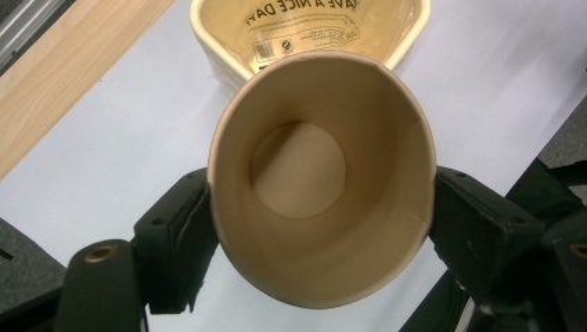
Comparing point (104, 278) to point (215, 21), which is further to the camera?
point (215, 21)

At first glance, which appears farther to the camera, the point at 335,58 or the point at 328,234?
the point at 328,234

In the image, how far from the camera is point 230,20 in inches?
11.99

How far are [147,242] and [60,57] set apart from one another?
448 mm

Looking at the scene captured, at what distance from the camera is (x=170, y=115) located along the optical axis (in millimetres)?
369

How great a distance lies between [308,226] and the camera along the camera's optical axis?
0.13 m

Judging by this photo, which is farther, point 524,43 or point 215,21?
point 524,43

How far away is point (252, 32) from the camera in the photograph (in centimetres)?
35.6

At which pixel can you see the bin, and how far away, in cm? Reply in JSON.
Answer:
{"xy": [312, 26], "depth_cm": 35.3}

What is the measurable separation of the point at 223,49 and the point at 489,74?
0.37 metres

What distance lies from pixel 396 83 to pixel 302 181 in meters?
0.08

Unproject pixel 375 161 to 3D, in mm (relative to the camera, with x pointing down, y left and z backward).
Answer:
(-2, -30, -108)

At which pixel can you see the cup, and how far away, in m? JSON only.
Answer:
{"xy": [321, 172], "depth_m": 0.143}

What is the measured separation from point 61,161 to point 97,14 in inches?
7.70

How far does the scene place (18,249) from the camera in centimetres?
105.9

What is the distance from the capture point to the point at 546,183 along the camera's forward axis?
1.745 ft

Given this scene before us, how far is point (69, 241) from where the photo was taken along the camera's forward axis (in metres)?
0.35

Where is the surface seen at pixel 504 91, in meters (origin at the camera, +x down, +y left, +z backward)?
(-0.101, -0.291, -0.406)

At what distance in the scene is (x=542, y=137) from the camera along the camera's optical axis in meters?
0.41
